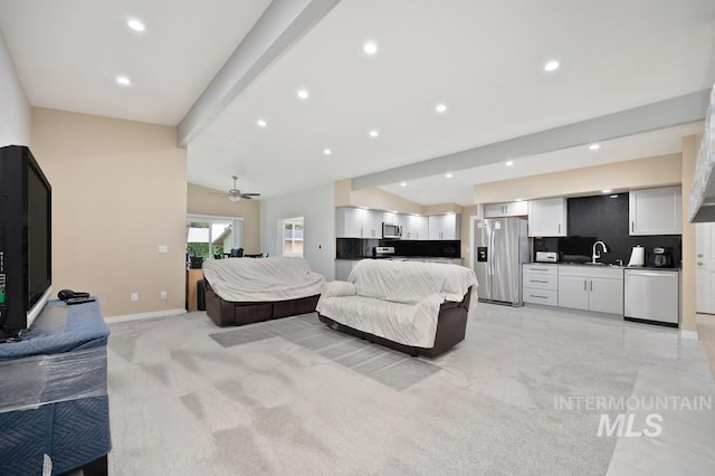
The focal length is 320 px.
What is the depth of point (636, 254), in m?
4.879
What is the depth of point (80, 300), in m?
2.346
